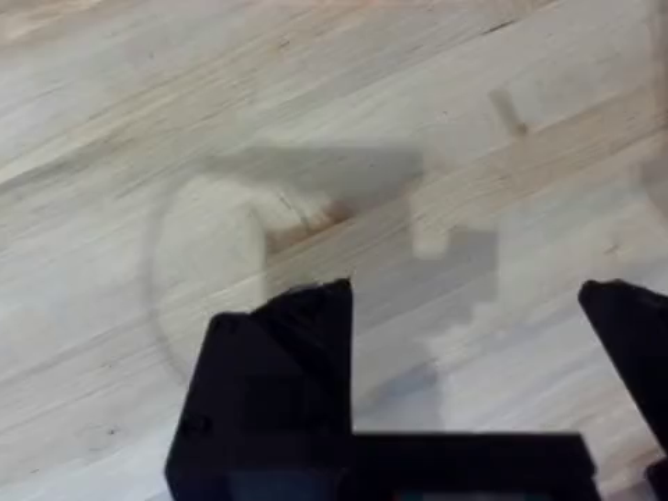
<question>How much distance lies between the surface at x=238, y=163 and the surface at x=617, y=433, point to point? Tell me briefly.</question>
<answer>Estimated: 40.5 cm.</answer>
<question>How far is the surface at x=480, y=45 from me, looking through this camera? Answer in a sentence.</question>
<answer>It's roughly 41.3 cm from the lens.</answer>
<question>Quick one: depth of the surface at x=164, y=34? Answer in a sentence.</question>
<answer>It's 39.9 cm away.</answer>
<question>Depth to the surface at x=617, y=433, please. Answer in a sentence.</question>
<answer>The depth is 44.3 cm.</answer>
<question>From the camera, how far is the surface at x=60, y=208? Tell me briefly.</question>
<answer>Around 40.3 cm.</answer>
<question>What distance separates the surface at x=355, y=53 from the camera? Tell me briefly.</question>
<answer>About 40.8 cm from the camera.</answer>
<question>Checking: how far is the surface at x=238, y=163 from my camera right now? Tell me briefly.</question>
<answer>Approximately 40.9 cm.</answer>
<question>what is distance of the surface at x=415, y=134 to the camera
Answer in a sentence.</question>
<answer>The depth is 41.5 cm.</answer>
